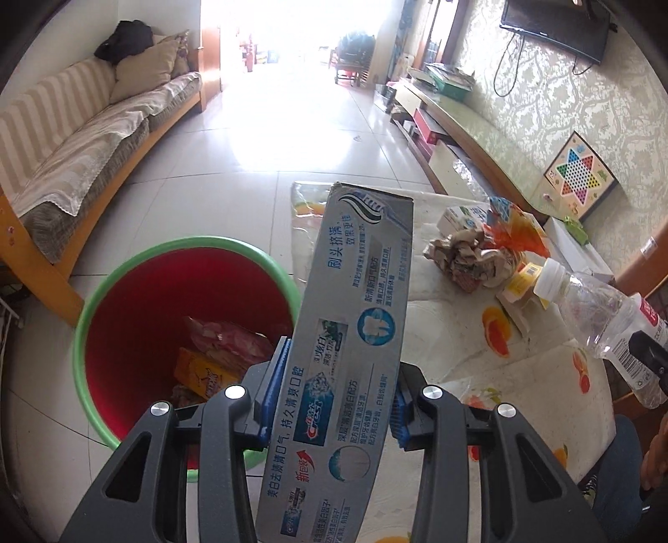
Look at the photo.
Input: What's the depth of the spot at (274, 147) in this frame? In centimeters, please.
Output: 124.8
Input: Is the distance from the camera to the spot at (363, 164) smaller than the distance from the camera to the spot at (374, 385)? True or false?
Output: False
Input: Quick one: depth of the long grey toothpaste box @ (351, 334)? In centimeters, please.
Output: 8.8
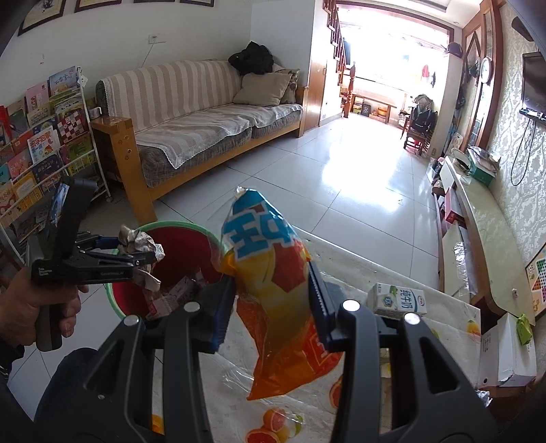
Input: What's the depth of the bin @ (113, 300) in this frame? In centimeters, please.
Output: 24.9
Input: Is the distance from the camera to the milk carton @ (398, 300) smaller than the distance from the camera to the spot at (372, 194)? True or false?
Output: True
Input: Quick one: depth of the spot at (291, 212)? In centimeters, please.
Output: 120.0
